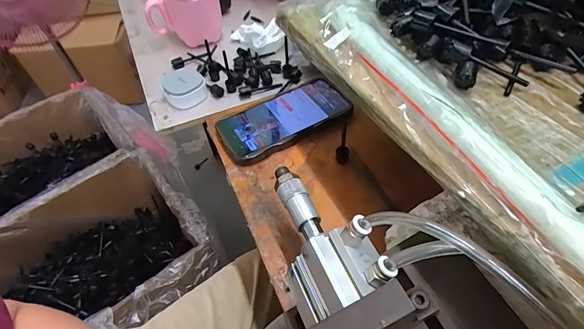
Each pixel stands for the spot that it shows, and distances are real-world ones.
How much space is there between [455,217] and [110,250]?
2.380 feet

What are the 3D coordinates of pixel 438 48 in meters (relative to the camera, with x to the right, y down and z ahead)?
(0.116, -0.092, 0.273)

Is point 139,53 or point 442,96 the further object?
point 139,53

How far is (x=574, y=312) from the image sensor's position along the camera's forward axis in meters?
0.17

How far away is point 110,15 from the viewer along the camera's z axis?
124.8cm

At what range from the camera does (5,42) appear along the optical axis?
2.732 feet

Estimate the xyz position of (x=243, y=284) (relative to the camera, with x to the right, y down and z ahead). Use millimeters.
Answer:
(-66, 163, 470)

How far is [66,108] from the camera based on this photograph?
36.83 inches

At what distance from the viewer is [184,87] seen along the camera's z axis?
0.46m

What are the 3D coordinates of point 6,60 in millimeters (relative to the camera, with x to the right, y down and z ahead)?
(-1160, -420, 1404)

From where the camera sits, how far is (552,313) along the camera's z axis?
180 mm

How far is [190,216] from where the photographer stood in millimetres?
665

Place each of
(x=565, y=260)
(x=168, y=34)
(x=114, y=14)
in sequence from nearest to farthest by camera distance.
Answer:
(x=565, y=260) → (x=168, y=34) → (x=114, y=14)

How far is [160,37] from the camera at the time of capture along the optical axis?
54.2 centimetres

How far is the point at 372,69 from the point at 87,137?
0.99 metres

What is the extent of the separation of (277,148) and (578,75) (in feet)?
0.92

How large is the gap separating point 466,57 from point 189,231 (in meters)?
0.55

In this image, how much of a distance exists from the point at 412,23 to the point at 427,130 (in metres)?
0.10

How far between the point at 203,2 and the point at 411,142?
0.40 m

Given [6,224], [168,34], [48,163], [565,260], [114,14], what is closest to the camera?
[565,260]

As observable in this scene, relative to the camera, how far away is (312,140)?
0.42 m

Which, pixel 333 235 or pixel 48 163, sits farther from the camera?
pixel 48 163
